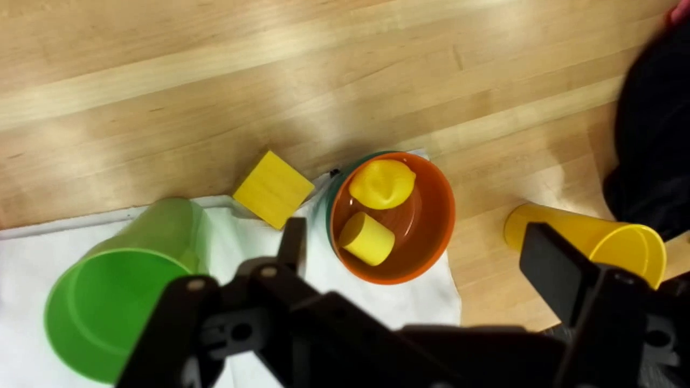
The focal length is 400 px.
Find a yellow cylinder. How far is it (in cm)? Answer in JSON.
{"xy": [371, 242], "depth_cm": 36.0}
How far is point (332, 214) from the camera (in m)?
0.338
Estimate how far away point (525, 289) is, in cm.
48.4
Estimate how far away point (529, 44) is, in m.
0.429
